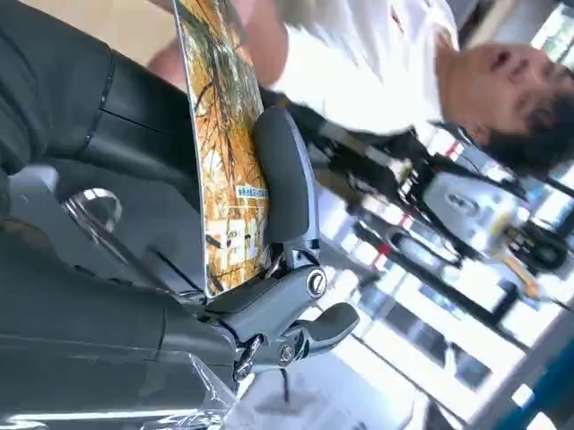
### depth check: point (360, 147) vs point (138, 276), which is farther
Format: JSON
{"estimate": "point (360, 147)"}

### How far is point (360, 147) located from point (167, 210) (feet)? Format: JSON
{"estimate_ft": 3.5}

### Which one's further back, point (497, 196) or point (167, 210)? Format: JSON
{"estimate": "point (167, 210)"}

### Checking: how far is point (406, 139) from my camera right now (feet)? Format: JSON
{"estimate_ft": 6.4}

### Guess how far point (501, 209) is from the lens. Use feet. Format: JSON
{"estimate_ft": 5.6}

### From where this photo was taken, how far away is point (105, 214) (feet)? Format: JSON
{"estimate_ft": 5.5}

